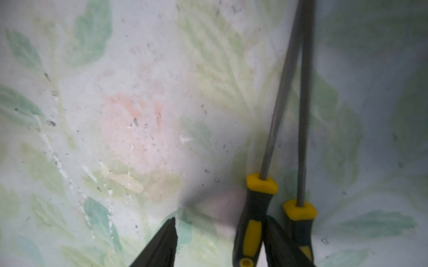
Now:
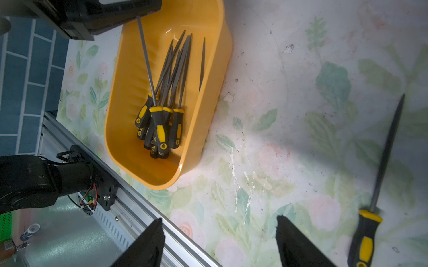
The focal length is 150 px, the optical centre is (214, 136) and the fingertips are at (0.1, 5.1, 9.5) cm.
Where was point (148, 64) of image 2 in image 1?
out of view
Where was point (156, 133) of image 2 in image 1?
out of view
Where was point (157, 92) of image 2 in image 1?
out of view
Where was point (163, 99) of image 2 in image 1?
out of view
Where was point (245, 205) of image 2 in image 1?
[106, 225]
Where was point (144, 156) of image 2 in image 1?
out of view
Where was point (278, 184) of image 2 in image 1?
[152, 179]
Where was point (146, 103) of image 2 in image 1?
out of view
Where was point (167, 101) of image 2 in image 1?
out of view
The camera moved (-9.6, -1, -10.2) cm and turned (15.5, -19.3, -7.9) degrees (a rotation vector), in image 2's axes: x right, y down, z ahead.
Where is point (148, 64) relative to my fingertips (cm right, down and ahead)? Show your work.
Match in image 1: out of view, so can't triangulate
Depth by eye ≈ 21.4 cm
Right of the camera ≈ -9.4 cm
Down from the camera ≈ -9.6 cm
Offset = (right, down, depth) - fingertips = (-9.4, -9.6, 21.4) - (0.1, 5.1, 9.5) = (-9.5, -14.7, 11.9) cm
Between the fingers? no
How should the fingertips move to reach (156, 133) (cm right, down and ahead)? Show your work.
Match in image 1: out of view, so can't triangulate
Depth by eye ≈ 23.9 cm
Right of the camera = (x - centre x) × depth / focal length = (156 - 214) × 23.9 / 150 = -9.2 cm
Down from the camera = (y - centre y) × depth / focal length = (133 - 136) × 23.9 / 150 = -0.5 cm
Offset = (right, down, depth) - fingertips = (-9.2, -0.5, 23.9) - (0.1, 5.1, 9.5) = (-9.3, -5.6, 14.4) cm
Between the fingers? no
